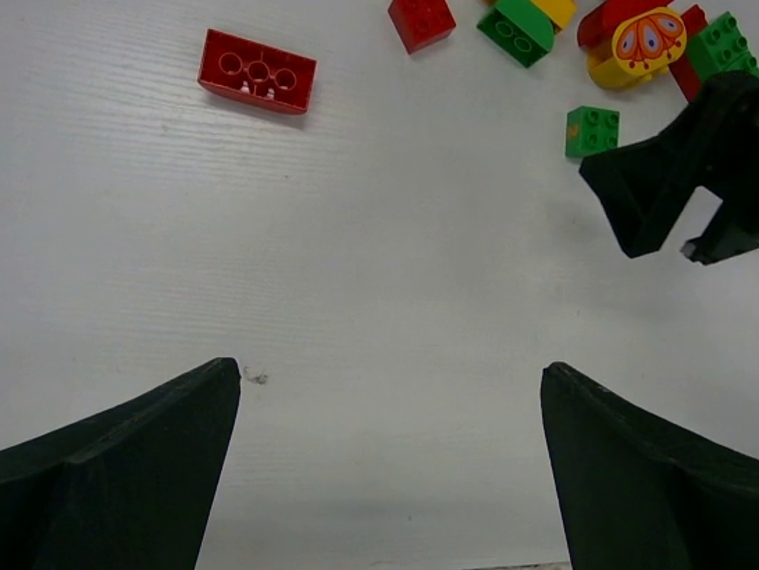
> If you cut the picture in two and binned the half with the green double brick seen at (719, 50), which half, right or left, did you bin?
Right.
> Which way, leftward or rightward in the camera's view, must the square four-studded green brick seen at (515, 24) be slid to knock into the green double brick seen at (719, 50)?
Rightward.
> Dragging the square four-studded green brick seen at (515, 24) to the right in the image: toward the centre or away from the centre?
Away from the centre.
